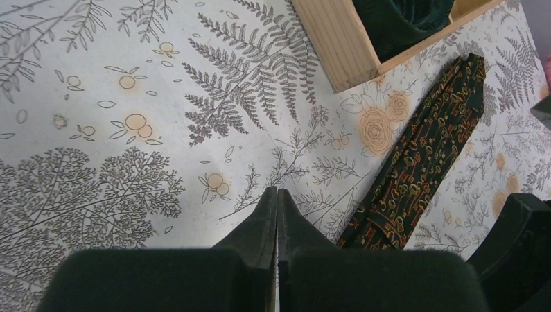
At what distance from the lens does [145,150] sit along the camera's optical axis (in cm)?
18.0

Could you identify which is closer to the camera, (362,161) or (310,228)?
(310,228)

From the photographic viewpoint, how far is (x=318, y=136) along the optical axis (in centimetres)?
23.9

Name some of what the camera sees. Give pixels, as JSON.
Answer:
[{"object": "tie", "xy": [432, 146]}]

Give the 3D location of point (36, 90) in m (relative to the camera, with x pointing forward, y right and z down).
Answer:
(0.159, -0.126, -0.035)

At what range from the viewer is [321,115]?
0.24 metres

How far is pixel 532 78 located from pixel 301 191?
0.43 m

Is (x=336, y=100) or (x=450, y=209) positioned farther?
(x=450, y=209)

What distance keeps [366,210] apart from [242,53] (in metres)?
0.16

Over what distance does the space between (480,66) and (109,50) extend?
38.0cm

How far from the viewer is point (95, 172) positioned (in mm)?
168

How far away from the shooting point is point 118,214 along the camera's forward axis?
171mm

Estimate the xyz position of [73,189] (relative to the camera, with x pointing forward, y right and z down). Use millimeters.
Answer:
(162, -109, 18)

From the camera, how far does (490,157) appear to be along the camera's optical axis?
35.3 cm

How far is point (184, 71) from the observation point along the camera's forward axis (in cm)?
19.5

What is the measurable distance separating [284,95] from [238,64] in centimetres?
4.1

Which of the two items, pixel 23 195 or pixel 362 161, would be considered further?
pixel 362 161

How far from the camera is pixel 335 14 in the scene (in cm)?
21.1
